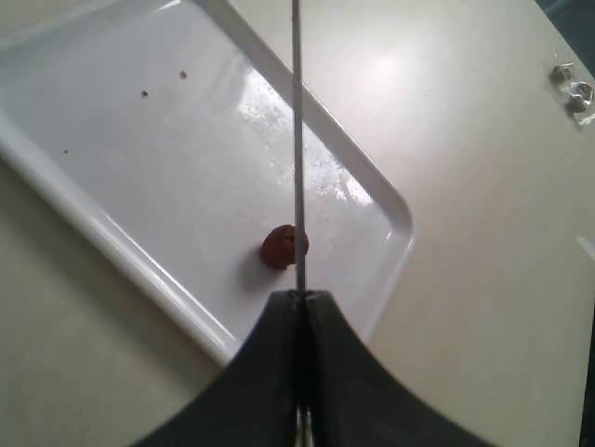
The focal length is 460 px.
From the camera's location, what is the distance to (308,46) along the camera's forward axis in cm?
38.0

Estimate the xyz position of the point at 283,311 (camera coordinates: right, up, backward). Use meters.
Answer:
(-0.003, -0.024, -0.102)

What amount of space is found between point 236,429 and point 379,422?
0.064 ft

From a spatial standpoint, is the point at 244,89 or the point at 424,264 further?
the point at 424,264

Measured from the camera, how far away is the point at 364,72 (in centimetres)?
41.2

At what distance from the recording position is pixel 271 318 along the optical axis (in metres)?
0.099

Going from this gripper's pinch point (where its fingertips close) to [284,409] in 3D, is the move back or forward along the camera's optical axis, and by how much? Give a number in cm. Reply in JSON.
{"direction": "back", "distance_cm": 5.2}

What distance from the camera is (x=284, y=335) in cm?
9.1

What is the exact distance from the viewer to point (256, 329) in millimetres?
95

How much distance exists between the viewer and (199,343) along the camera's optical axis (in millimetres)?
233

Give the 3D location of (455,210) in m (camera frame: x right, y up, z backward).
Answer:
(0.142, -0.007, -0.411)

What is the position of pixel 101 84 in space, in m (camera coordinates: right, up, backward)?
(-0.109, 0.066, -0.259)

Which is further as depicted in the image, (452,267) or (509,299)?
(509,299)

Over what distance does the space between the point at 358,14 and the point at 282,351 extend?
415 mm

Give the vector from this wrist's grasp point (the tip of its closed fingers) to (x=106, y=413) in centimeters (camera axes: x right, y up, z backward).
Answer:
(-8.5, -6.1, -8.5)

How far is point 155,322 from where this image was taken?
0.230m

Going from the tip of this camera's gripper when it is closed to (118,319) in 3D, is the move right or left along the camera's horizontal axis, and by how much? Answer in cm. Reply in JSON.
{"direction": "left", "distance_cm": 8.7}

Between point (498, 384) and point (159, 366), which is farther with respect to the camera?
point (498, 384)

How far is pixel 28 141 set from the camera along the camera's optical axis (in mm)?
225

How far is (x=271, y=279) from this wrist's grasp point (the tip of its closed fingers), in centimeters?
15.7

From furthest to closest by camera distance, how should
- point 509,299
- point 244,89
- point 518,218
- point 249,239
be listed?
point 518,218
point 509,299
point 244,89
point 249,239

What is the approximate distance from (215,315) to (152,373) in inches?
1.65

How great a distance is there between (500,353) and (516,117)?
0.301 meters

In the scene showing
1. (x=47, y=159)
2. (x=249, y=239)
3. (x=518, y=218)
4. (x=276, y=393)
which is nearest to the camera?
(x=276, y=393)

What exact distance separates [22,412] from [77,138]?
13.0 cm

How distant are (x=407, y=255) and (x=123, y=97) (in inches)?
8.69

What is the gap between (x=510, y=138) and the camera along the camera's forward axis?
0.524 m
